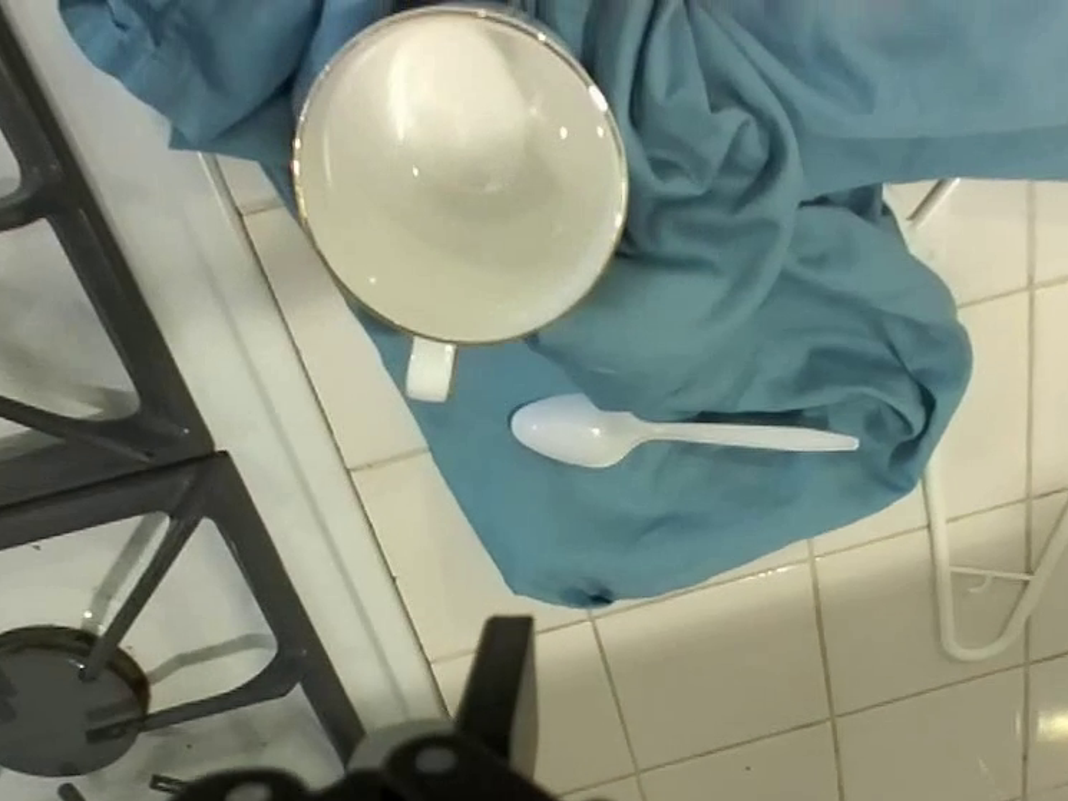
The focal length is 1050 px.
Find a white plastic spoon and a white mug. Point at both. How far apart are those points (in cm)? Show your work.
White plastic spoon: pixel (581, 430), depth ≈ 42.4 cm
White mug: pixel (460, 171), depth ≈ 31.1 cm
Offset in the image plane ≈ 7.4 cm
Depth offset = 42.4 − 31.1 = 11.3 cm
Total distance = √(offset in the image plane² + depth offset²) = √(7.4² + 11.3²) = 13.5 cm
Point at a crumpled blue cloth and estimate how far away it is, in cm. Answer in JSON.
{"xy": [675, 529], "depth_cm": 43.5}
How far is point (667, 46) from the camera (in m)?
0.322
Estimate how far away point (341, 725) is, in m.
0.527
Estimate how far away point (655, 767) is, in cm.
57.3
